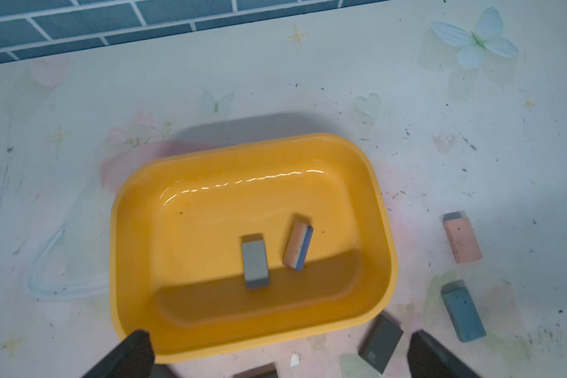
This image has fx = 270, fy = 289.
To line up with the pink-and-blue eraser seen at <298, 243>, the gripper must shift right.
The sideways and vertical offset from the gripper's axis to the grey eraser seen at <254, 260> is 29 millimeters to the left and 112 millimeters down.
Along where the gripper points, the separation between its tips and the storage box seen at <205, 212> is 186 millimeters.
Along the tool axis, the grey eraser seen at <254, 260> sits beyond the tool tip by 147 millimeters.
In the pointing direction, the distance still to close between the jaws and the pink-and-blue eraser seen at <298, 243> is 156 millimeters.
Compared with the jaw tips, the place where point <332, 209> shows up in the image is higher.
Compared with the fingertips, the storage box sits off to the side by 86 millimeters to the left.
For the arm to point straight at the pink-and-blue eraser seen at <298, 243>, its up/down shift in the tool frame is 99 millimeters down.
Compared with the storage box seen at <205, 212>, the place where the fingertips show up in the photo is lower.
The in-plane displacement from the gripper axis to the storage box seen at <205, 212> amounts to 86 millimeters to the left and 84 millimeters down.
